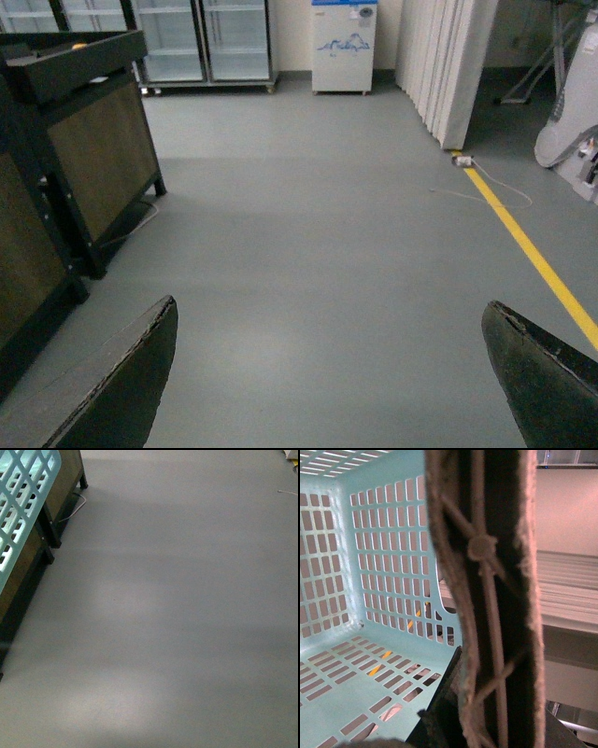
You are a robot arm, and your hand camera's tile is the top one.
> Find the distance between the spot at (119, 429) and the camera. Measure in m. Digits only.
0.074
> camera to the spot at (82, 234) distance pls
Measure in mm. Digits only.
1191
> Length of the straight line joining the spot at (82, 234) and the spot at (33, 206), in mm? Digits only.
197
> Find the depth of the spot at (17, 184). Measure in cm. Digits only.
95.9
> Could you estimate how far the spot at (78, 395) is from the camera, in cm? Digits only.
6.5
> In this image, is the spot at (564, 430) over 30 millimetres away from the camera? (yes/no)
Yes.
